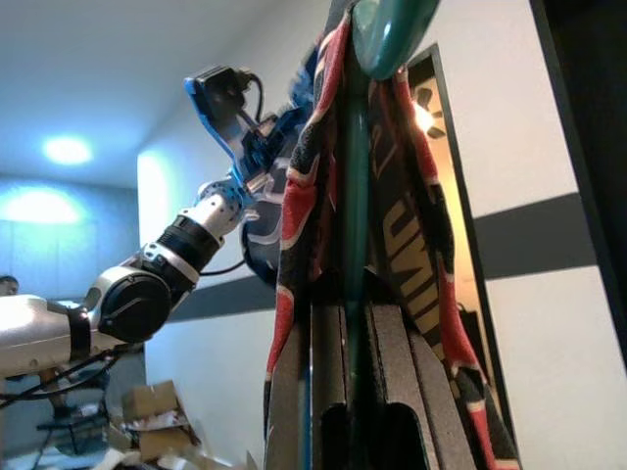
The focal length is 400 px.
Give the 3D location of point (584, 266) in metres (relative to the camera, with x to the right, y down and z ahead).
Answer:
(0.718, 0.103, 1.018)

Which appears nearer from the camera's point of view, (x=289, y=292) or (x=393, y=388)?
(x=393, y=388)

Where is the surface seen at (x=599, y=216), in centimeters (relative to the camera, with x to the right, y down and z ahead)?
(75.3, -2.7, 101.3)

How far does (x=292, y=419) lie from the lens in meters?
0.065

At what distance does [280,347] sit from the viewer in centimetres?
8.4

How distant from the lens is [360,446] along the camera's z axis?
68 mm

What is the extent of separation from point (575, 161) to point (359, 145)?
3.939 ft

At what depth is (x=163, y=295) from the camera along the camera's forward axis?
1.366 feet

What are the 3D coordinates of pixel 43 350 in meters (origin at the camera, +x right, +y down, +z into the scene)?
(-0.243, 0.113, 0.364)

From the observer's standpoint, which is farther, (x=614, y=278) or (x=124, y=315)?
(x=614, y=278)

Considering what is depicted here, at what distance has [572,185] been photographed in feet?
3.444

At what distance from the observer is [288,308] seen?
0.090 meters

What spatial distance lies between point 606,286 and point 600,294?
0.082 feet

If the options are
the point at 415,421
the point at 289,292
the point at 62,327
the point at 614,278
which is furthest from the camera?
the point at 614,278

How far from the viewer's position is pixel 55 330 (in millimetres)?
368

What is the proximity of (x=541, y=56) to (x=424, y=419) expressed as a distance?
4.412 ft

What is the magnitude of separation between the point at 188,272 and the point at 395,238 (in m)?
0.371

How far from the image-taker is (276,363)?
71 millimetres

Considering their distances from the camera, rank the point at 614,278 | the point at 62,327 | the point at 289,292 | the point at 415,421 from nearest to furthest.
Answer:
the point at 415,421 → the point at 289,292 → the point at 62,327 → the point at 614,278

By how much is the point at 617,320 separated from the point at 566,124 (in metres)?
0.527

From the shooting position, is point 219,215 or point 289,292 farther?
point 219,215

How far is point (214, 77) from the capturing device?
40.3cm

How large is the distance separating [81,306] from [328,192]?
0.383m
